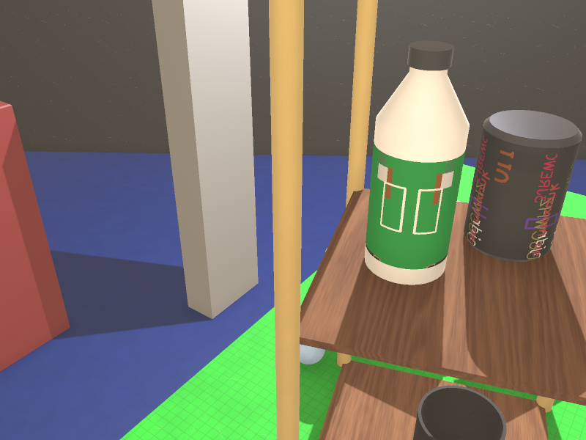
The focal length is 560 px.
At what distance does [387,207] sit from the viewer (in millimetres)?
418

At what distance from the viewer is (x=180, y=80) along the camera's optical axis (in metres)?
1.692

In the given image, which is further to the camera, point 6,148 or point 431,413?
point 6,148

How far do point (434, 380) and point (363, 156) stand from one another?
0.304 metres

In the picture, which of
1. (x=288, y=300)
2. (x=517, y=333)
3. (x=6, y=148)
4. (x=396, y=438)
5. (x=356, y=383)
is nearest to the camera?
(x=288, y=300)

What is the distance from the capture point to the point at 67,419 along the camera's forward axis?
68.37 inches

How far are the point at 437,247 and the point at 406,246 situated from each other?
2.6 centimetres

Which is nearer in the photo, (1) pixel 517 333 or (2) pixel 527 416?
(1) pixel 517 333

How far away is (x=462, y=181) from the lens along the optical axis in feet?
3.820

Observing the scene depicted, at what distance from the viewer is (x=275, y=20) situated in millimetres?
278

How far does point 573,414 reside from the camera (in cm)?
64.6

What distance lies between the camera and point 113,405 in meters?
1.784

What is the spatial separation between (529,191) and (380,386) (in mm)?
338

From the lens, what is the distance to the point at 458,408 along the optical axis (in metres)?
0.559

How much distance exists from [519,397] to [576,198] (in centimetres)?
58.7

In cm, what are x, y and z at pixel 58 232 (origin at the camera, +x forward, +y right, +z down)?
(268.1, -113.0, 6.2)

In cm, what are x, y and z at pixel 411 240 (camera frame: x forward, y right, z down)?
(42.1, 8.9, 1.5)

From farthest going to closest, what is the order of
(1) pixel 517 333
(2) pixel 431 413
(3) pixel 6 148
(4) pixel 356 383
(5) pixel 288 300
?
1. (3) pixel 6 148
2. (4) pixel 356 383
3. (2) pixel 431 413
4. (1) pixel 517 333
5. (5) pixel 288 300

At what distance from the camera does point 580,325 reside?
1.317ft

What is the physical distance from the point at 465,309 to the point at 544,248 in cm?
10.4

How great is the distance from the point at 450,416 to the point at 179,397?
313mm

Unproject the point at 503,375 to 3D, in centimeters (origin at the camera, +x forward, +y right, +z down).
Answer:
(35.9, 13.6, 10.0)

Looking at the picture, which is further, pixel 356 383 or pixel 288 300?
pixel 356 383
